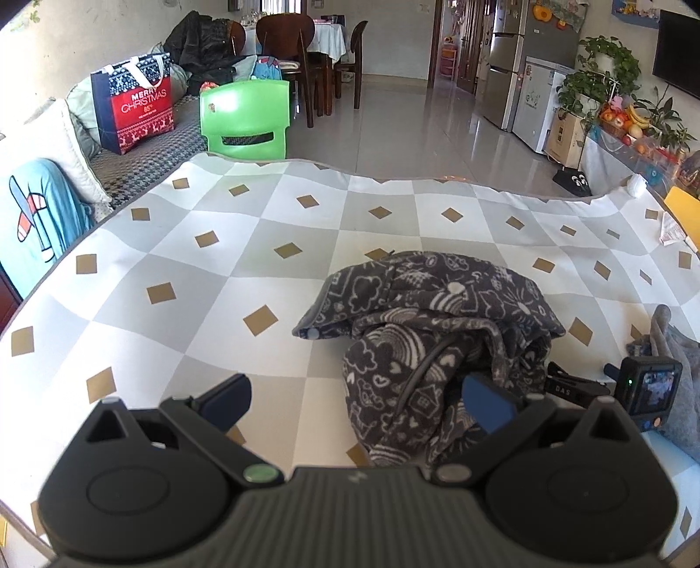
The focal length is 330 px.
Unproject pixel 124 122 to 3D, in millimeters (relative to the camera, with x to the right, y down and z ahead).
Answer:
(-715, -548, 695)

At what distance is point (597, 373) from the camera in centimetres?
39.6

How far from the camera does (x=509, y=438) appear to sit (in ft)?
0.233

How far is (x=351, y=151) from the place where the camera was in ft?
5.660

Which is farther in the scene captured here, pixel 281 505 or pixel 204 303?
pixel 204 303

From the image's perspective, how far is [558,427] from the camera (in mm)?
78

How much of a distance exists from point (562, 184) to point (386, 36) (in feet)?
11.152

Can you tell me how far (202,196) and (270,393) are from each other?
0.562 m

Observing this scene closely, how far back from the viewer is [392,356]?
1.000 feet

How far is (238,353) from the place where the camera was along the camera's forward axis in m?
0.425

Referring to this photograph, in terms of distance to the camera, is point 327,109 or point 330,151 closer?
point 330,151

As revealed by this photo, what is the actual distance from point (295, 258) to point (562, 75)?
2.268 meters

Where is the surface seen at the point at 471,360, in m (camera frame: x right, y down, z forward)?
(0.126, 0.065, 0.339)

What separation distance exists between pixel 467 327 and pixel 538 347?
0.148 m

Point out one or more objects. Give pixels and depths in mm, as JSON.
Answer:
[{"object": "dark grey fleece garment", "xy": [433, 332], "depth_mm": 310}, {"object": "checkered tablecloth", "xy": [245, 262], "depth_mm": 577}, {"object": "green chair", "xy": [245, 116], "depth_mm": 816}]

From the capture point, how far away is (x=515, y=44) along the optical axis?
181.7 centimetres

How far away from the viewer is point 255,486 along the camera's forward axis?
0.189 ft

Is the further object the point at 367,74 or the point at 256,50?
the point at 367,74
